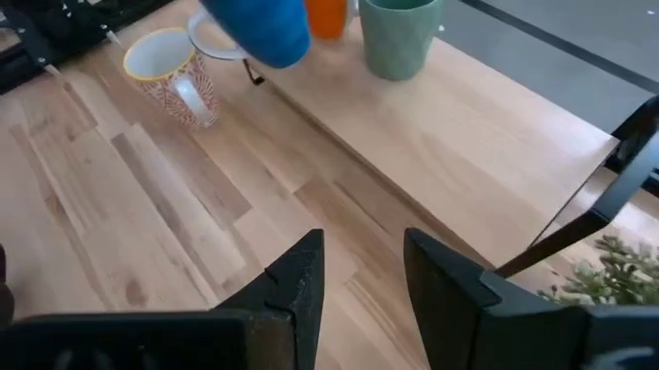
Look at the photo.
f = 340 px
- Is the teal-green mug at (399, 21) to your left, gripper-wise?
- nope
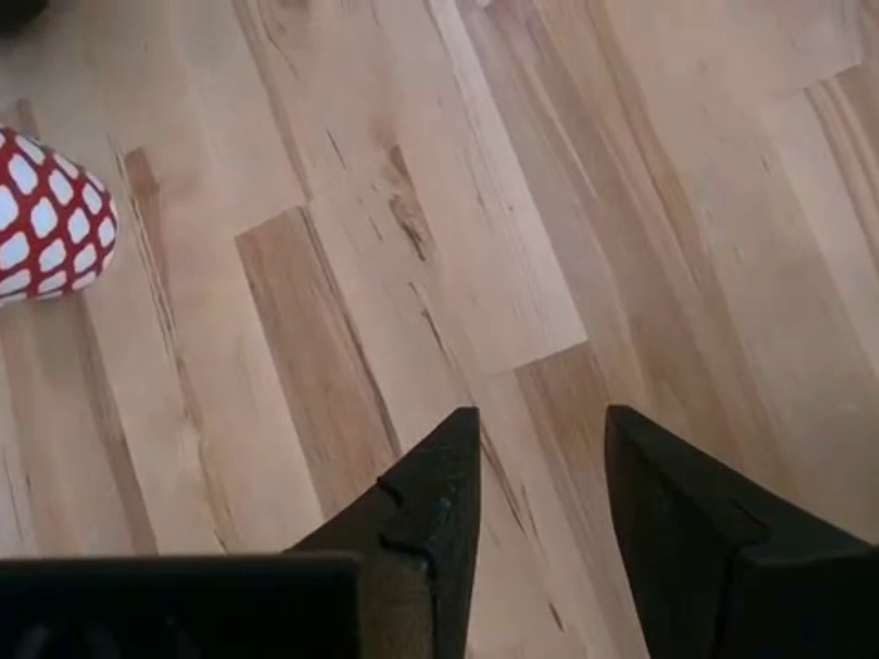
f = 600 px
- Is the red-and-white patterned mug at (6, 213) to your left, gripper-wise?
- yep
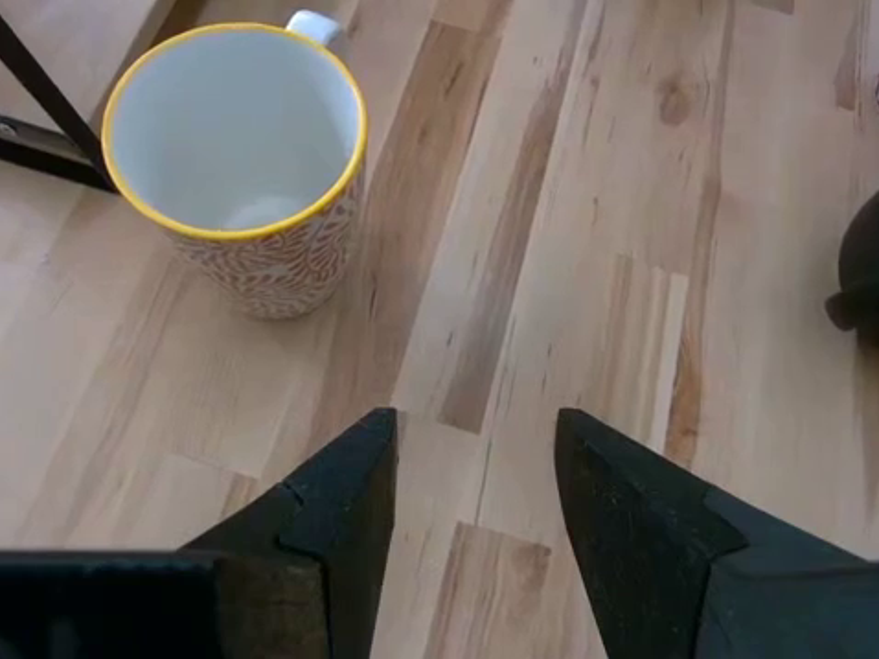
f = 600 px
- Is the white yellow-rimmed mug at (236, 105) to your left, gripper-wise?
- yep
